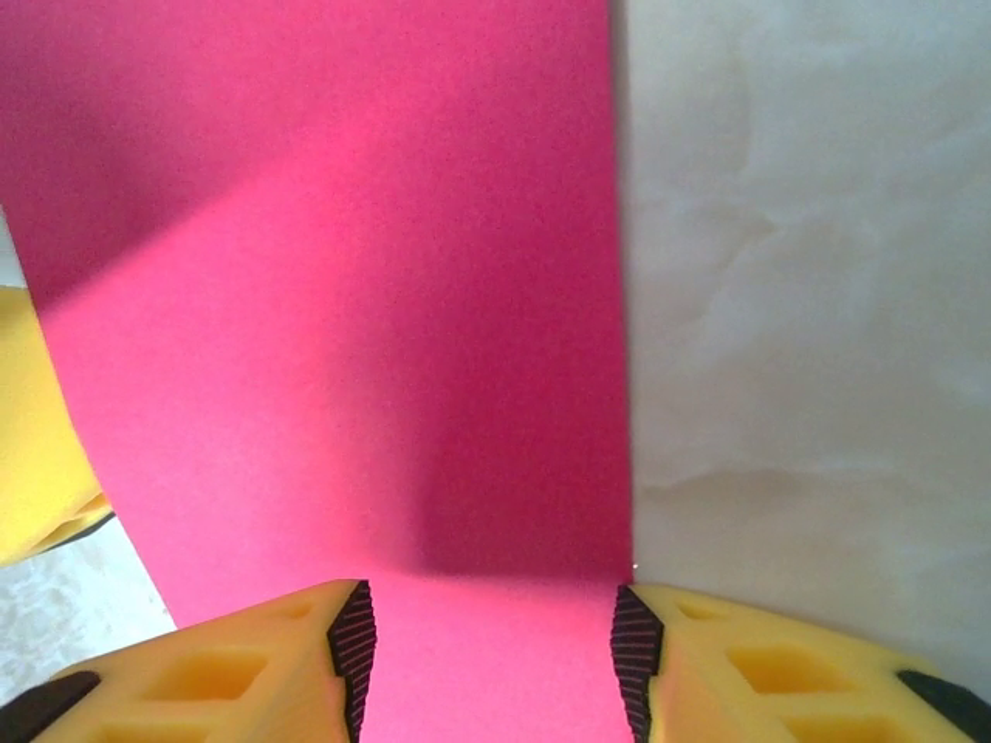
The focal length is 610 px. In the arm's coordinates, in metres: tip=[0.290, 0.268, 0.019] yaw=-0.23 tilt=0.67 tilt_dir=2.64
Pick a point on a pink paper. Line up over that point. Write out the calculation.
Pink paper: pixel (315, 228)
Going straight down, the gripper lands at: (525, 585)
Offset right in the image ≈ -0.038 m
Offset up in the image ≈ 0.055 m
Image right, in the arm's axes = (cos(yaw), sin(yaw)) = (cos(-0.23), sin(-0.23)) = (0.974, -0.228)
Image up, in the arm's axes = (-sin(yaw), cos(yaw)) = (0.228, 0.974)
Move = offset right × image right + offset up × image up = -0.038 × (0.974, -0.228) + 0.055 × (0.228, 0.974) = (-0.024, 0.062) m
New position = tip + move = (0.290, 0.268) + (-0.024, 0.062) = (0.266, 0.330) m
Length of the move = √((-0.024)² + 0.062²) = 0.066 m
Lined up before the move (within 0.02 m)? 0.066 ≥ 0.02, so no
